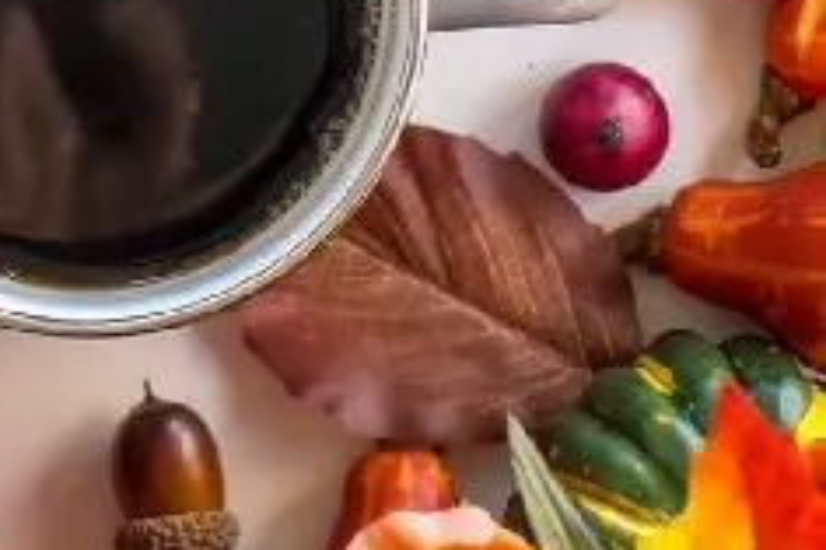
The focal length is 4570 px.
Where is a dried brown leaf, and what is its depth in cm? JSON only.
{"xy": [449, 299], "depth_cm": 65.0}
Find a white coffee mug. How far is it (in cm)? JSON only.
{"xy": [341, 138], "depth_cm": 60.6}
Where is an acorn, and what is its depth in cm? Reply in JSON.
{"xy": [169, 499], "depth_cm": 63.9}
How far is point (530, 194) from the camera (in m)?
0.652
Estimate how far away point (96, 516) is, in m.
0.651
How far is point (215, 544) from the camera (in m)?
0.640
